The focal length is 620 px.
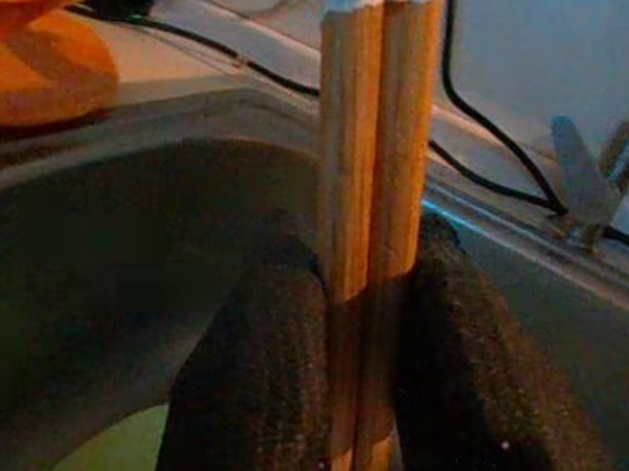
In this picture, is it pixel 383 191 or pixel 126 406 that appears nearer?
pixel 383 191

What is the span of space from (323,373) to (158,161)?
0.923 ft

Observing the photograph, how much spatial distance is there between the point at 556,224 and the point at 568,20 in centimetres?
14.3

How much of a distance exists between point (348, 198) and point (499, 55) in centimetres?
40.9

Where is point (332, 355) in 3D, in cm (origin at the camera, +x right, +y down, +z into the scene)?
(0.2, 1.6, 8.6)

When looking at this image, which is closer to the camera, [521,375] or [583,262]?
[521,375]

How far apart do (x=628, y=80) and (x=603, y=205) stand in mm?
106

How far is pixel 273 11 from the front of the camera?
50.7cm

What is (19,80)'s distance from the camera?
12.17 inches

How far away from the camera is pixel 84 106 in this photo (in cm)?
29.9

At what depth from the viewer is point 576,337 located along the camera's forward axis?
0.38 metres

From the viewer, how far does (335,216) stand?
0.08 m

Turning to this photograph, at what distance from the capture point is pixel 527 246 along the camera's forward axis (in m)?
0.39

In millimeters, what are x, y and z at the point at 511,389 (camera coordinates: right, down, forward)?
(20, 16, 64)

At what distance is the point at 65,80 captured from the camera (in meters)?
0.33

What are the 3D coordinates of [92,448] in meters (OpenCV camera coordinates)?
(-0.120, 0.114, 0.338)

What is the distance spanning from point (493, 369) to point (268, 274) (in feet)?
0.10

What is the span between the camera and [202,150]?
1.181 ft

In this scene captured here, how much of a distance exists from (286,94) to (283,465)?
0.45 meters

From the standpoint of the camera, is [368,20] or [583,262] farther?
[583,262]

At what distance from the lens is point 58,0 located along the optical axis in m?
0.26

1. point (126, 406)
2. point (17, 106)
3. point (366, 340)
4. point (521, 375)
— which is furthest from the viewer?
point (126, 406)

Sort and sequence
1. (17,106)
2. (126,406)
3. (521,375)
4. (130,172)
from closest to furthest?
(521,375) → (17,106) → (130,172) → (126,406)
